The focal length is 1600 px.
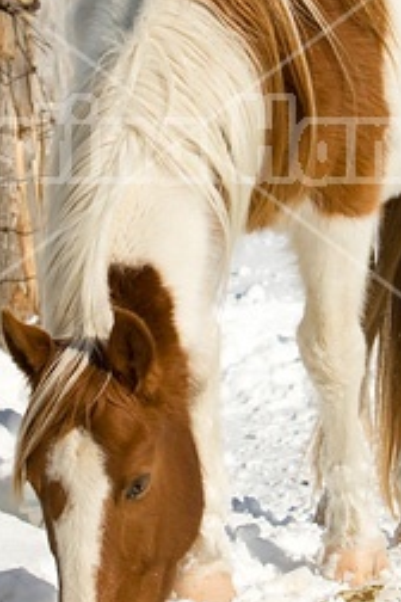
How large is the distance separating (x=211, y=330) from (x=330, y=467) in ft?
2.46

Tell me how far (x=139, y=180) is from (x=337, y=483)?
3.78 feet

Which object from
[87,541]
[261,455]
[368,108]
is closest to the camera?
[87,541]

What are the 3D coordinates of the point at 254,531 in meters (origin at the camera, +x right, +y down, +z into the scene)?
(0.14, 0.59, 4.24)

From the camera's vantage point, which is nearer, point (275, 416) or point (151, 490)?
point (151, 490)

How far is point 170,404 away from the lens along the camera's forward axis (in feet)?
10.3

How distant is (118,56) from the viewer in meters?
3.30

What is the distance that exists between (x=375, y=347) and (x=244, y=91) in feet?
5.10

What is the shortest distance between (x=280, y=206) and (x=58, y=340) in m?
0.81

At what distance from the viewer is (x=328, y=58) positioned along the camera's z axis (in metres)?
3.56

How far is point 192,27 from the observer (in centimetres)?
334

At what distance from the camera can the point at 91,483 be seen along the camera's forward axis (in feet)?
9.64

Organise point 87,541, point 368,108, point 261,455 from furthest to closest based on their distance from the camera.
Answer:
point 261,455 → point 368,108 → point 87,541

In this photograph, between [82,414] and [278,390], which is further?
[278,390]

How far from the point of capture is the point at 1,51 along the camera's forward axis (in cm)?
561

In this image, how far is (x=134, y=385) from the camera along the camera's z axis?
3.04 m

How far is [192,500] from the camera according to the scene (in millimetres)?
3207

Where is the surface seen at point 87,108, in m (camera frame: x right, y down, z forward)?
(-0.24, -0.40, 3.31)

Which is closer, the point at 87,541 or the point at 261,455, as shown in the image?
the point at 87,541

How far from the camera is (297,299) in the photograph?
6207mm

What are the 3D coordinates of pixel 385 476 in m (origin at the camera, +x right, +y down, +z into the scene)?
(0.53, 0.50, 4.66)

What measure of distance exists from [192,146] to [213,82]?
0.49 feet

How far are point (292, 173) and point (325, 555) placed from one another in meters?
0.98
